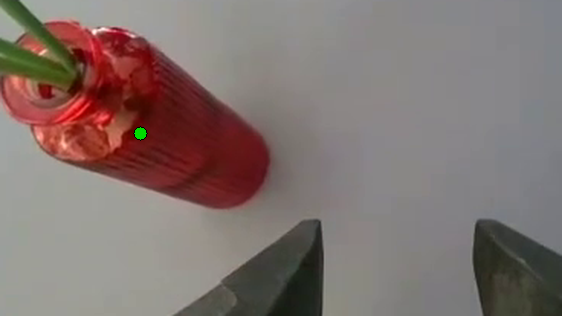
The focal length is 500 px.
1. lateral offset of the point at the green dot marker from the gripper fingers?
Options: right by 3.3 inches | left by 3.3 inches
left by 3.3 inches
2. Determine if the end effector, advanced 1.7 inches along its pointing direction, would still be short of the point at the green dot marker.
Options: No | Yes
Yes
